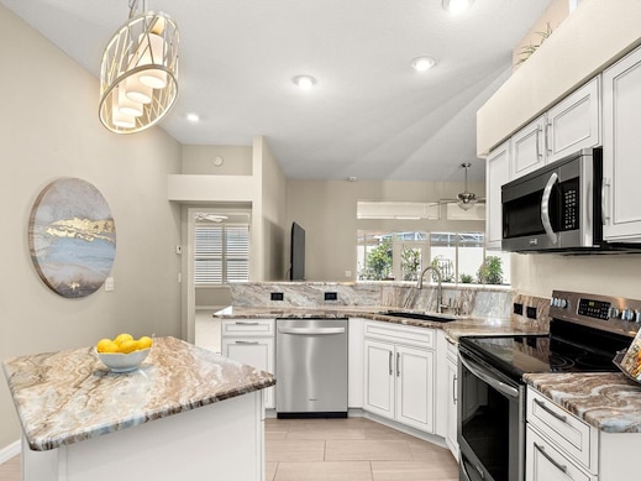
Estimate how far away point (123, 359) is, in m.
1.523
